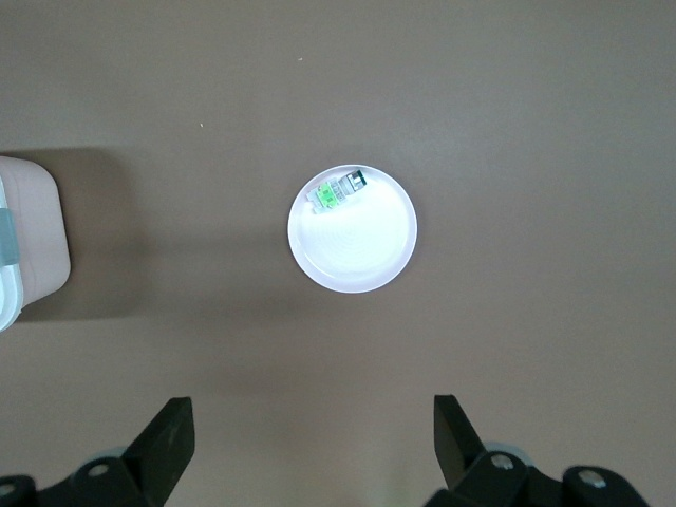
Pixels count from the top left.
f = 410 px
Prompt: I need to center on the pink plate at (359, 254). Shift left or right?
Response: Right

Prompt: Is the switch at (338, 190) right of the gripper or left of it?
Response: Right

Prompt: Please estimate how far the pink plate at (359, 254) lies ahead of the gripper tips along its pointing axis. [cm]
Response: 44.7 cm

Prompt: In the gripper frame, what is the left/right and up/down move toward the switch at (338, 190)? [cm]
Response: Right: 1.2 cm, up: 10.1 cm

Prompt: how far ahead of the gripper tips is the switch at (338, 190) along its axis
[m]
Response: 0.418 m

